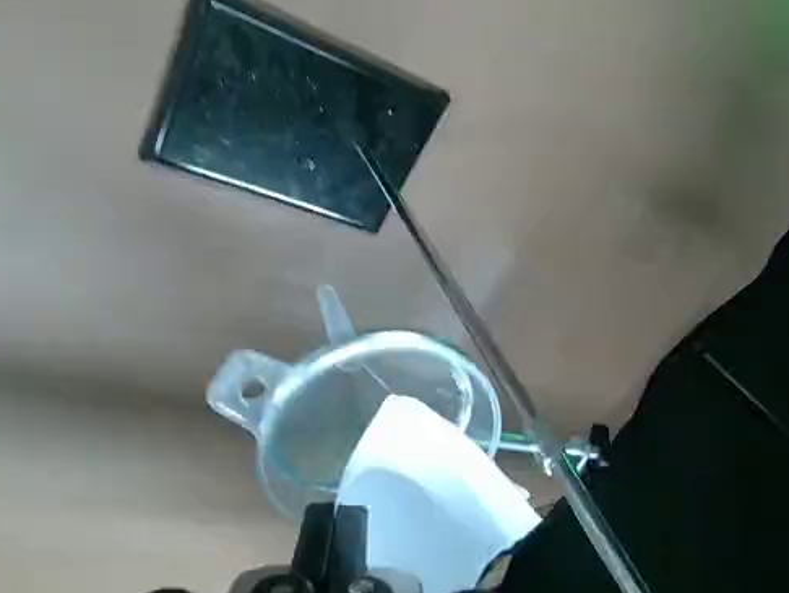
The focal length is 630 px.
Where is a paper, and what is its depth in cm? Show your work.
Location: (445, 512)
Edges: (359, 442), (484, 567)
Apparent span = sqrt((484 - 359)^2 + (567 - 442)^2) = 177 px
Physical span ≈ 5.0 cm
Distance from the camera = focal length * physical span / apparent span = 630 * 5.0 / 177 = 17.8 cm
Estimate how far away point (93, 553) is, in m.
0.721
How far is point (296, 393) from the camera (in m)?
0.207
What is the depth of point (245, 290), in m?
0.566
